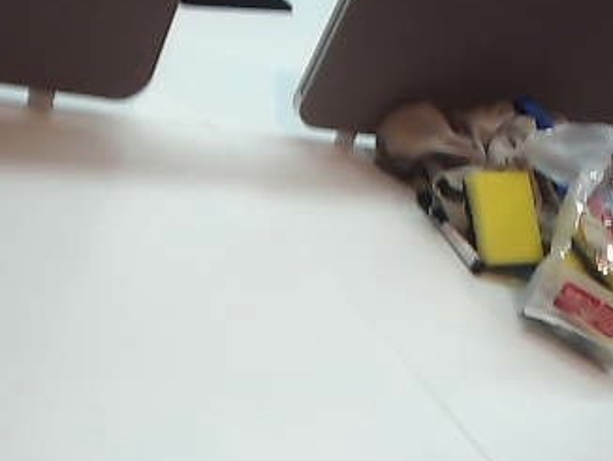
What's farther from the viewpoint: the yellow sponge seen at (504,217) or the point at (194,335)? The yellow sponge seen at (504,217)
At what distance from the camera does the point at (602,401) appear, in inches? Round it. 33 in
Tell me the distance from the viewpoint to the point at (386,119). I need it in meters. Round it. 1.06 m
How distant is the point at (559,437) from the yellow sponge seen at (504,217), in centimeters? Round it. 29 cm
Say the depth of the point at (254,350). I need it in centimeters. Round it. 65 cm
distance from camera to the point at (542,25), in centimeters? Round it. 109 cm
